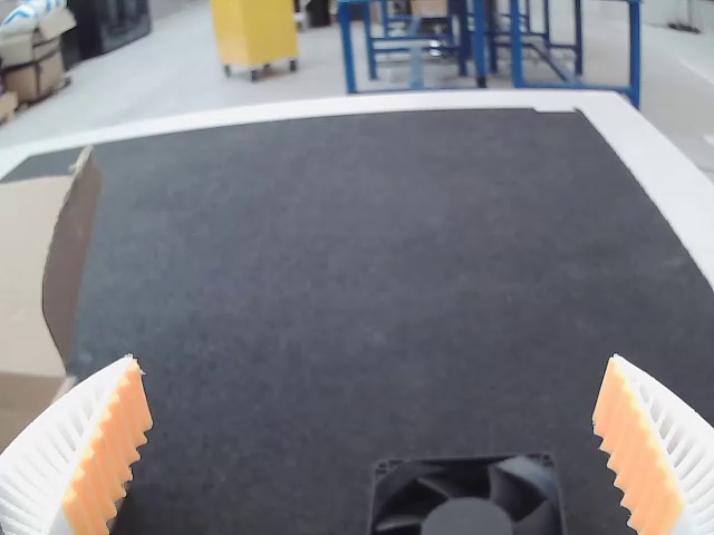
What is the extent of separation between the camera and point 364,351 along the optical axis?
429mm

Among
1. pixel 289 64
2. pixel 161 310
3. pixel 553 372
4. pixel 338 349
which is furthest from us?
pixel 289 64

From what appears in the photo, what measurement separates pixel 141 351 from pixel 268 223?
0.729ft

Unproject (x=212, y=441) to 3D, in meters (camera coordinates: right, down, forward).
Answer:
(-0.095, 0.101, 0.363)

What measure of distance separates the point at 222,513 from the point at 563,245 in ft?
1.233

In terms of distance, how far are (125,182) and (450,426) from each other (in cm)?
62.3

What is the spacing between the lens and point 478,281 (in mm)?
494

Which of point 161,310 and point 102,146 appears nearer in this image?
point 161,310

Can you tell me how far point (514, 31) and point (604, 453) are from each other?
291.4 centimetres

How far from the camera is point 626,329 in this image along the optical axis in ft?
1.375

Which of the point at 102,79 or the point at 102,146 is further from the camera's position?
the point at 102,79

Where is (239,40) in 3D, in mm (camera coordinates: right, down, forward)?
(-987, -1886, 4395)

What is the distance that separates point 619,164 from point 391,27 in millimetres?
4800

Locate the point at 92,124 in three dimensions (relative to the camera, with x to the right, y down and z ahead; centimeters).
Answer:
(-208.0, -119.6, 411.1)

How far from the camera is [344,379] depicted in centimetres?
40.6

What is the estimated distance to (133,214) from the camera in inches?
27.04

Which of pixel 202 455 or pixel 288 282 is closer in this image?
pixel 202 455

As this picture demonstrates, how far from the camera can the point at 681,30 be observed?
6.557 metres

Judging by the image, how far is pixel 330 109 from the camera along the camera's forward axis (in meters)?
0.987

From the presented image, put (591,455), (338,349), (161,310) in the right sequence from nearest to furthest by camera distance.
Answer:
1. (591,455)
2. (338,349)
3. (161,310)

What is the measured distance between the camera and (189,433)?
14.57 inches

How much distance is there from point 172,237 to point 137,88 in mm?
4892

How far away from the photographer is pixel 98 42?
638.6 cm
